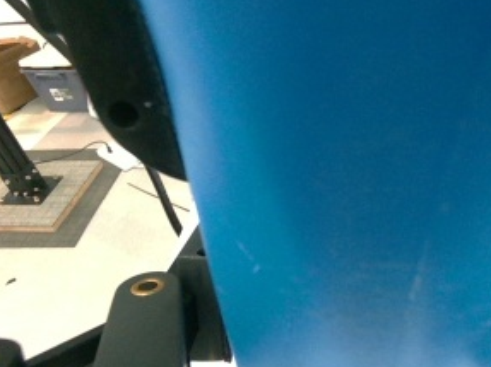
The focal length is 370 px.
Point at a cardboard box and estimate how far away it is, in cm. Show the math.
Position in the image: (9, 91)
Opposite edges: (9, 40), (9, 111)
Size in pixels = 111 − 40 = 71 px
Physical size ≈ 42.4 cm
Depth = focal length × physical size / size in pixels = 370 × 42.4 / 71 = 221.0 cm
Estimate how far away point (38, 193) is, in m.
1.57
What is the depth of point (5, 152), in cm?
140.9
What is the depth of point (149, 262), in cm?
127.9
